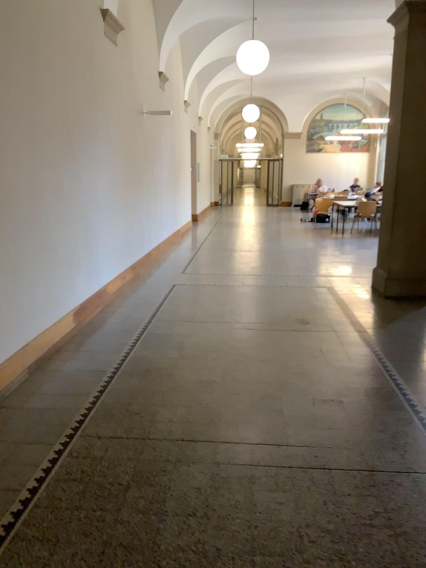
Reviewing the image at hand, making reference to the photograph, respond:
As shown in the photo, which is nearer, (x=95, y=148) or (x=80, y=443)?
(x=80, y=443)

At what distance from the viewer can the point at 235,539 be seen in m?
1.91

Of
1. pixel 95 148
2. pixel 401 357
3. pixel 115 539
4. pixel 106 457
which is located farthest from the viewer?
pixel 95 148

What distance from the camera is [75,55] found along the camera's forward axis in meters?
4.45

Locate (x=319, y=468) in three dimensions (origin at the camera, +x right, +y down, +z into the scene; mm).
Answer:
(554, 982, 2439)

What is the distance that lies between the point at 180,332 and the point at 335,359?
56.9 inches

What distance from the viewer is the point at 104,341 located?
426 cm

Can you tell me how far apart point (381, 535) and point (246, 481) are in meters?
0.65

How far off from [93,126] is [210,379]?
9.54 feet

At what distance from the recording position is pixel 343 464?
248 centimetres

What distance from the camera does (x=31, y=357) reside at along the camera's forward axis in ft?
12.4

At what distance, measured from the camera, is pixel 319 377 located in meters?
3.55

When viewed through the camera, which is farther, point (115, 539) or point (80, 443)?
point (80, 443)

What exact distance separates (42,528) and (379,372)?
2619 mm

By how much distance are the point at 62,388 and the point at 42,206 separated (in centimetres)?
146

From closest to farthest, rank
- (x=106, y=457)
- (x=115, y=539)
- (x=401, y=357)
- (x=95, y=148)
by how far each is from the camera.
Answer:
(x=115, y=539)
(x=106, y=457)
(x=401, y=357)
(x=95, y=148)

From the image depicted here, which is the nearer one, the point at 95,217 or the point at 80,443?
the point at 80,443

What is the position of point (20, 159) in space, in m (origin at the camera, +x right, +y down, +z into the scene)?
(-1.40, -0.86, 3.44)

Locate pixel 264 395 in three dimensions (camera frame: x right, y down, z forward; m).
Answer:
(0.36, 0.81, 3.25)

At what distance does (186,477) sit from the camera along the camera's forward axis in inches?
93.2

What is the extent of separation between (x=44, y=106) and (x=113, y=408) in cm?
245

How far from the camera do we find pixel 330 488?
7.46ft

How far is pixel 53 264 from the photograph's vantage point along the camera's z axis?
4.07 metres
